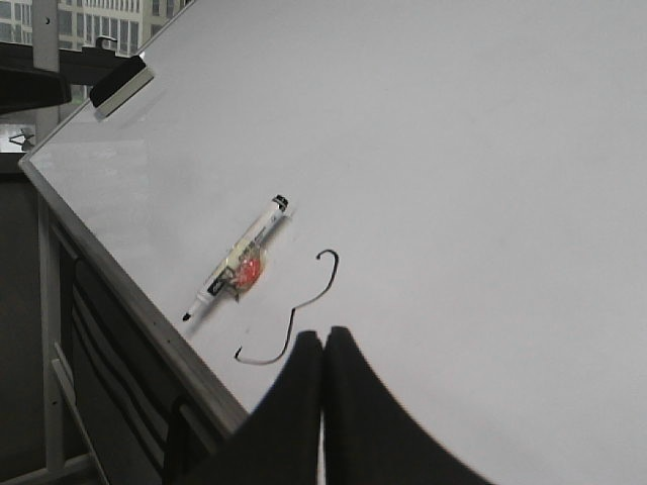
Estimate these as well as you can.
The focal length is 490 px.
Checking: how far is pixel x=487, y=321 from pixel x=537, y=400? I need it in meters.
0.054 meters
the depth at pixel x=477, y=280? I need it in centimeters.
33.2 centimeters
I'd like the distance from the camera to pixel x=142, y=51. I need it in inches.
34.7 inches
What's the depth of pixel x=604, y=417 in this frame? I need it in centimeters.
25.6 centimeters
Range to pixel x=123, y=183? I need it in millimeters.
647 millimeters
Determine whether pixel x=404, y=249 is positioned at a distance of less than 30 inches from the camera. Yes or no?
Yes
